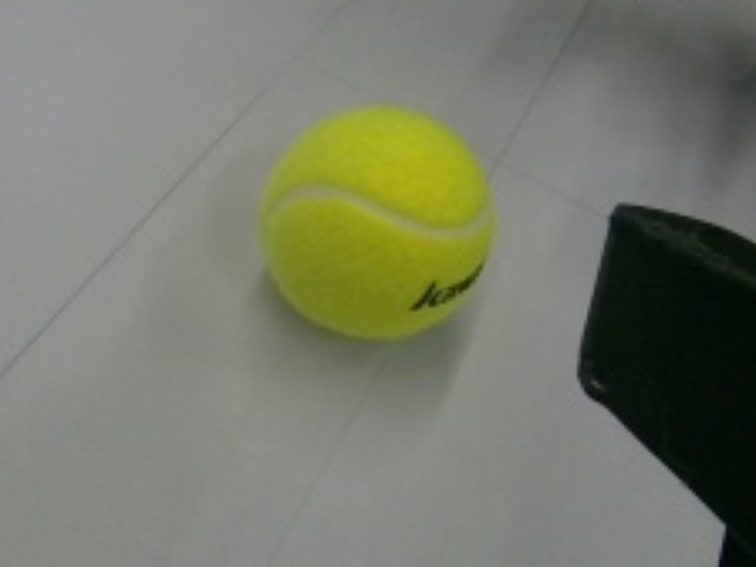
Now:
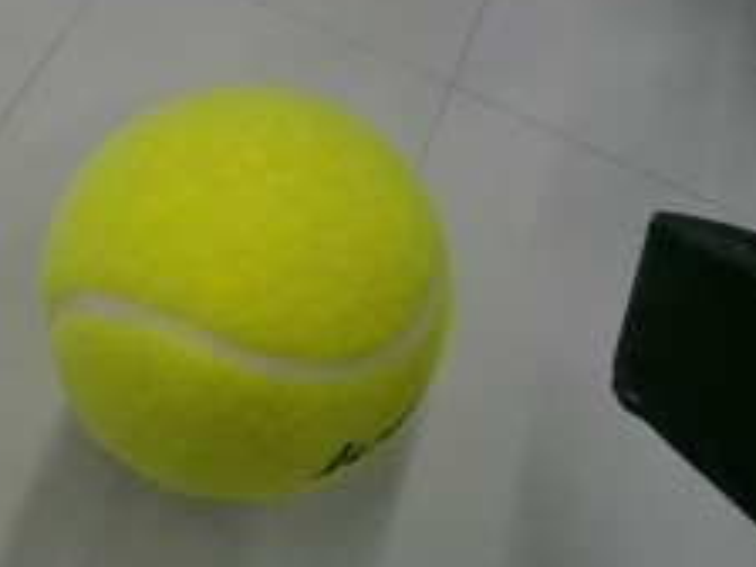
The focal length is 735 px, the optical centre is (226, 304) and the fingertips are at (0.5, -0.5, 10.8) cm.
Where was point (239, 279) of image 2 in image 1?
[389, 175]
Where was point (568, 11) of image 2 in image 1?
[580, 129]
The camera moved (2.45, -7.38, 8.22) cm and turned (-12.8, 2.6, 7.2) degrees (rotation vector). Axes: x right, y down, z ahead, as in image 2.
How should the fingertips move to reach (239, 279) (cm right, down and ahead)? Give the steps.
Same point in image 1: (389, 175)
Lens distortion: small
Corrected for the turn = (389, 175) rotated by (12.8, -2.6, -7.2) degrees = (335, -21)
Parallax in y = -21 − 279 = -300 px
Pixels from centre = -21 − 304 = -325 px
Depth = (focal length × move down − pixels from centre × move ahead) ÷ parallax = (735 × (-7.38) − (-325) × 8.22) ÷ (-300) = (-5424.3 − (-2671.5)) ÷ (-300) = -2752.8 ÷ (-300) = 9.2 cm
Right of the camera = (x − centre x) × depth ÷ focal length = (239 − 226) × 9.2 ÷ 735 = 0.2 cm
Down from the camera = (y − centre y) × depth ÷ focal length = (279 − 304) × 9.2 ÷ 735 = -0.3 cm
From the fingertips = (right, down, depth) − fingertips = (0.2, -0.3, 9.2) − (0.5, -0.5, 10.8) = (-0.3, 0.2, -1.6) cm
Between the fingers? yes
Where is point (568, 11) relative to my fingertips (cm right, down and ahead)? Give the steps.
Same point in image 1: (580, 129)
Lens distortion: small
Corrected for the turn = (580, 129) rotated by (12.8, -2.6, -7.2) degrees = (532, -97)
Parallax in y = -97 − 11 = -108 px
Pixels from centre = -97 − 304 = -401 px
Depth = (focal length × move down − pixels from centre × move ahead) ÷ parallax = (735 × (-7.38) − (-401) × 8.22) ÷ (-108) = (-5424.3 − (-3296.22)) ÷ (-108) = -2128.08 ÷ (-108) = 19.7 cm
Right of the camera = (x − centre x) × depth ÷ focal length = (568 − 226) × 19.7 ÷ 735 = 9.2 cm
Down from the camera = (y − centre y) × depth ÷ focal length = (11 − 304) × 19.7 ÷ 735 = -7.9 cm
From the fingertips = (right, down, depth) − fingertips = (9.2, -7.9, 19.7) − (0.5, -0.5, 10.8) = (8.7, -7.4, 8.9) cm
Between the fingers? no
